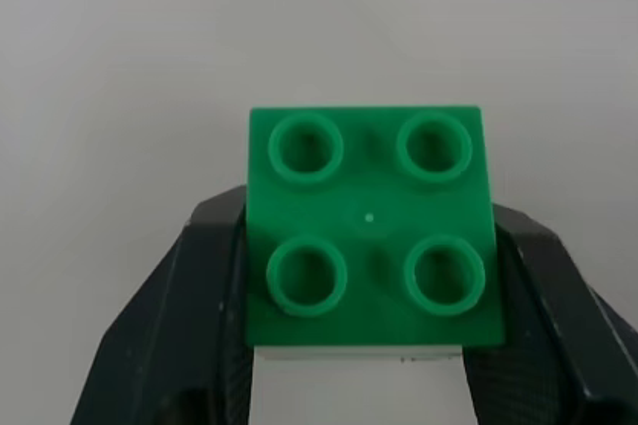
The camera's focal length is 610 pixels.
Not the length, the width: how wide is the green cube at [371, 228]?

Somewhere near 3.1 cm.

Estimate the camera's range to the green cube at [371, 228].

The green cube at [371, 228] sits about 7.8 cm away.

